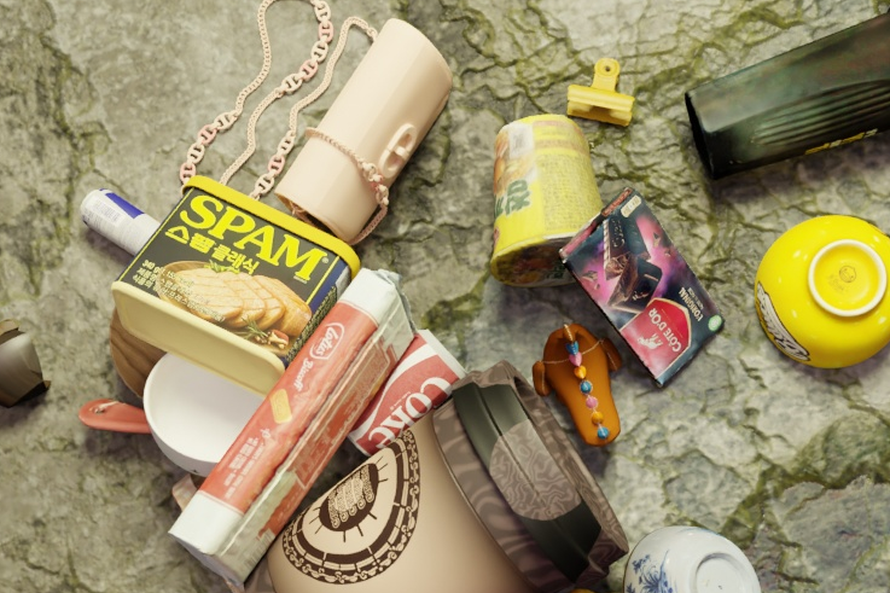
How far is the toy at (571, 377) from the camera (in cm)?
81.5
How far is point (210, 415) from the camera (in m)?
0.772
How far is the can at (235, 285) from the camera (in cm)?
77.9
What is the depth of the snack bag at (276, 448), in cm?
75.1
